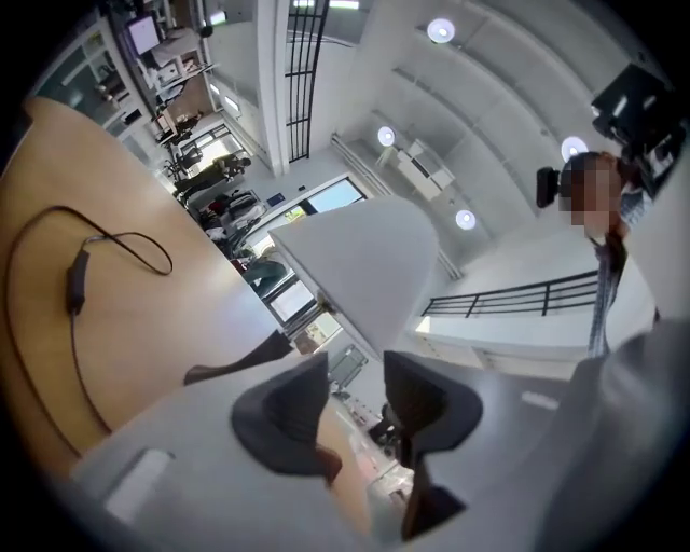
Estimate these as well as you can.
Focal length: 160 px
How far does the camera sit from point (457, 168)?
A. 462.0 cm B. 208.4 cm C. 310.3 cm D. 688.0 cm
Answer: C
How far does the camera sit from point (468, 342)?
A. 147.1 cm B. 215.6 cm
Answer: B
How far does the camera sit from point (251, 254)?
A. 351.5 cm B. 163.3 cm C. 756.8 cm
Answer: A
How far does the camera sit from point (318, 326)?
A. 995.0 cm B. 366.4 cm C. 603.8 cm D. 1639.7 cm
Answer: B
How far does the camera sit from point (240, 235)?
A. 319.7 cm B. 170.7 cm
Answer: A
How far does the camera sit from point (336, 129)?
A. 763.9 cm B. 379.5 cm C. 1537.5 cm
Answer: B
